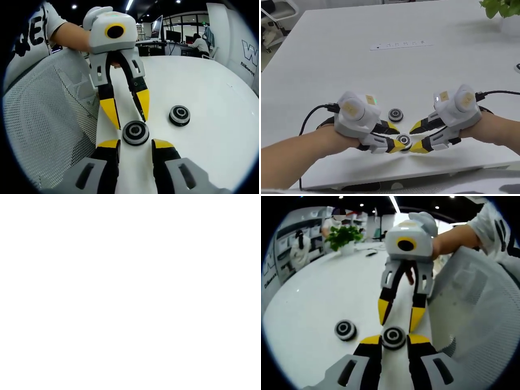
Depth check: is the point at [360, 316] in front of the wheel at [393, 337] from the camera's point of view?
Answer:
no
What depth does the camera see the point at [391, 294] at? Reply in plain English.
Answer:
Roughly 14.9 cm.
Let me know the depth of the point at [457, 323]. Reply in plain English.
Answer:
Roughly 14.7 cm from the viewpoint.
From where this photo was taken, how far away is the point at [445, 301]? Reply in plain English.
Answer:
That's 20.2 cm.
